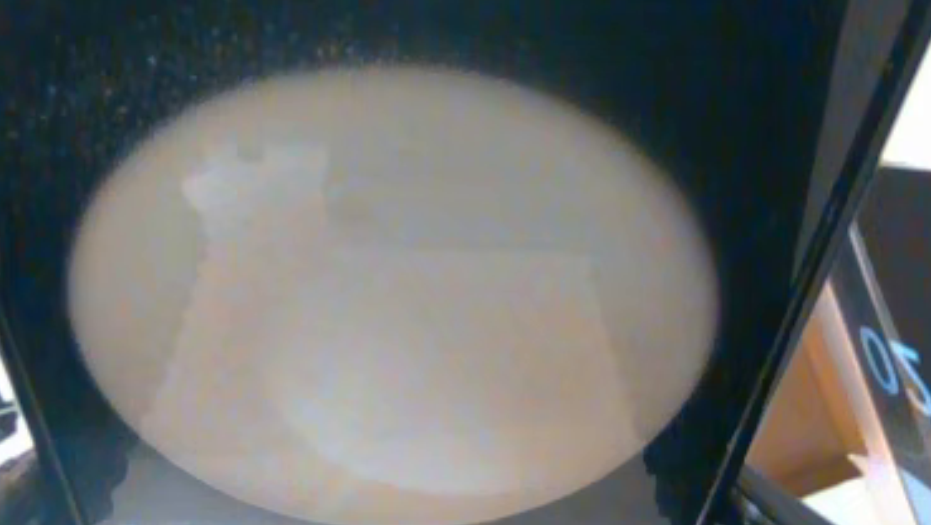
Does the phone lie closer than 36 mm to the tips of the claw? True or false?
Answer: false
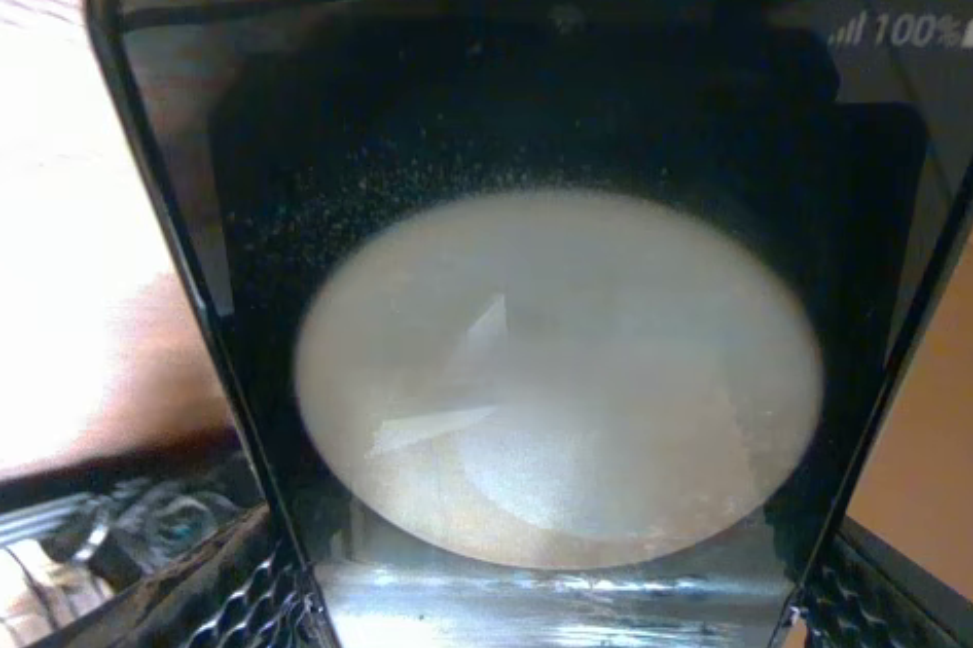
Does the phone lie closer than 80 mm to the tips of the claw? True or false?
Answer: true
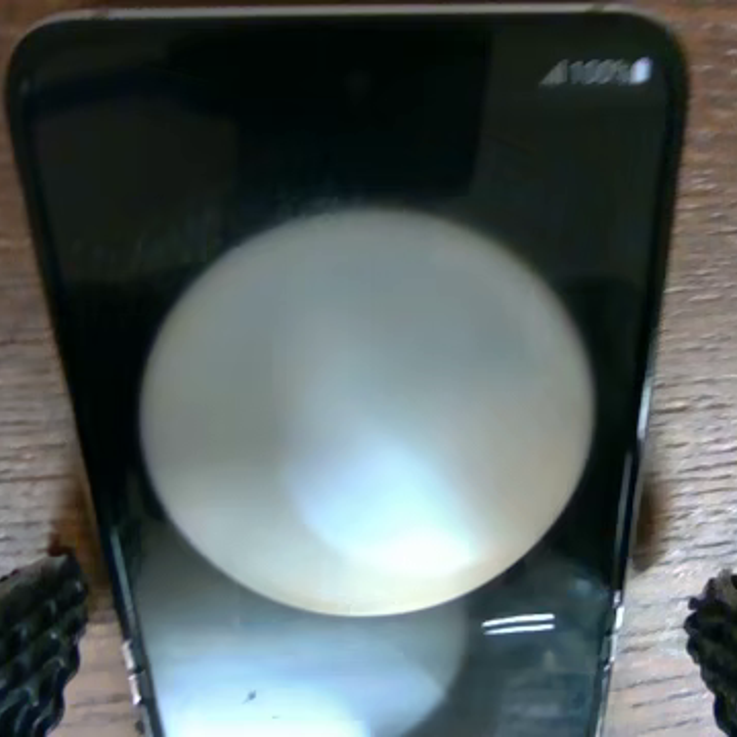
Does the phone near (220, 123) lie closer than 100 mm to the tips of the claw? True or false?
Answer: true
